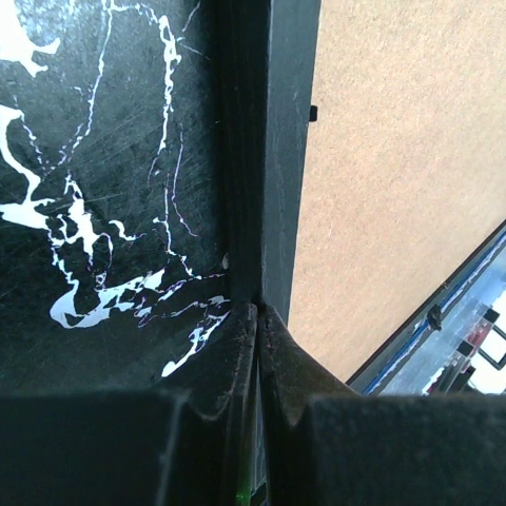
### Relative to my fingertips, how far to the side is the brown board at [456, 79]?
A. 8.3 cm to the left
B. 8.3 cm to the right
B.

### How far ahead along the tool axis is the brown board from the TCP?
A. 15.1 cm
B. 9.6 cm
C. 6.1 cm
B.

